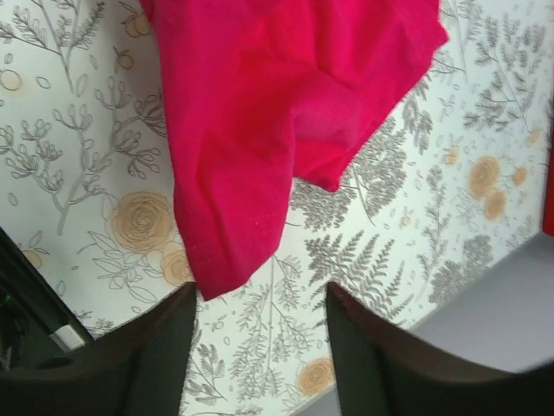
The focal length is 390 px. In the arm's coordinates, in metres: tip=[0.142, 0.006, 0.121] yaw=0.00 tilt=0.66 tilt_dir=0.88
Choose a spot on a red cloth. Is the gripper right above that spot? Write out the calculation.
Red cloth: pixel (281, 81)
Going straight down, the gripper lands at: (251, 280)
Error right in the image ≈ 0.056 m
Error up in the image ≈ 0.073 m
Image right, in the arm's axes = (cos(yaw), sin(yaw)) = (cos(0.00), sin(0.00)) = (1.000, 0.000)
Image up, in the arm's axes = (-sin(yaw), cos(yaw)) = (0.000, 1.000)
Move = error right * image right + error up * image up = 0.056 * (1.000, 0.000) + 0.073 * (0.000, 1.000) = (0.056, 0.073) m
Goal = tip + move = (0.142, 0.006) + (0.056, 0.073) = (0.198, 0.079) m
Distance to move = sqrt(0.056^2 + 0.073^2) = 0.092 m
Lined up (within 0.02 m)? 0.092 >= 0.02, so no
